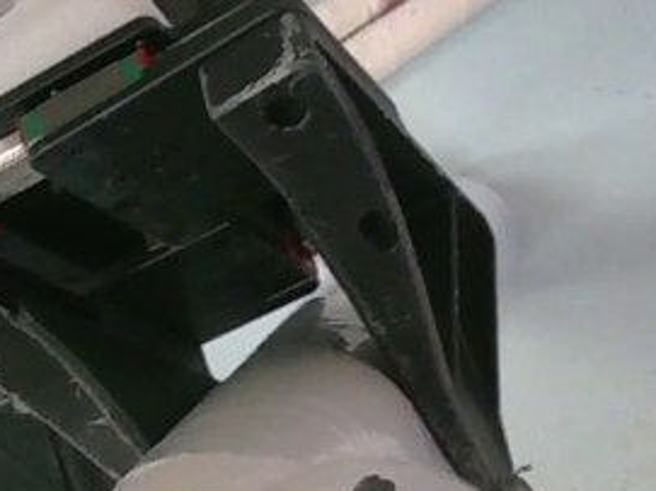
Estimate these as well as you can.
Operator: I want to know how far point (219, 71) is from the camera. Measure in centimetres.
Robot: 19.0 cm.
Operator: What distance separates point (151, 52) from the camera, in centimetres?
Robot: 20.5 cm.
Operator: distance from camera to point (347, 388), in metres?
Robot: 0.204 m.
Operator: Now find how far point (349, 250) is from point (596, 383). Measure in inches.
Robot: 13.4 in.
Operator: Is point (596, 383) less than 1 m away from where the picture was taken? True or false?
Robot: True.
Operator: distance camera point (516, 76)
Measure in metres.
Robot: 0.582 m.
